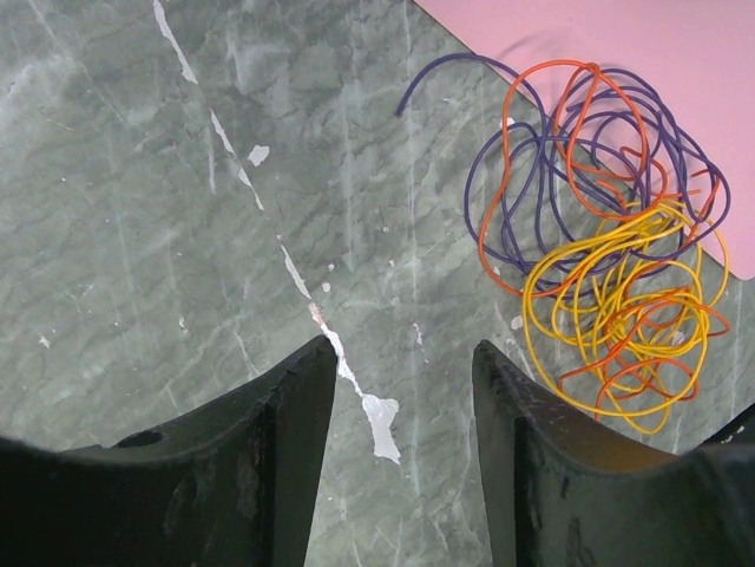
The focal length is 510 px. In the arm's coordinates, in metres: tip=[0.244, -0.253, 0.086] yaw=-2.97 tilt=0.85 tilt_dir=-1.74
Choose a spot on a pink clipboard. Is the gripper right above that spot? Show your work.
Pink clipboard: at (728, 56)
Going straight down, the gripper lands at: (345, 307)
Gap right in the picture ≈ 0.208 m
Gap up in the picture ≈ 0.129 m
Picture right, in the arm's axes = (cos(yaw), sin(yaw)) = (cos(-2.97), sin(-2.97)) = (-0.985, -0.171)
Picture up, in the arm's axes = (-sin(yaw), cos(yaw)) = (0.171, -0.985)
Move = gap right × picture right + gap up × picture up = 0.208 × (-0.985, -0.171) + 0.129 × (0.171, -0.985) = (-0.183, -0.163) m
Goal = tip + move = (0.244, -0.253) + (-0.183, -0.163) = (0.061, -0.416) m
Distance to move = √((-0.183)² + (-0.163)²) = 0.245 m
Lined up (within 0.02 m)? 0.245 ≥ 0.02, so no
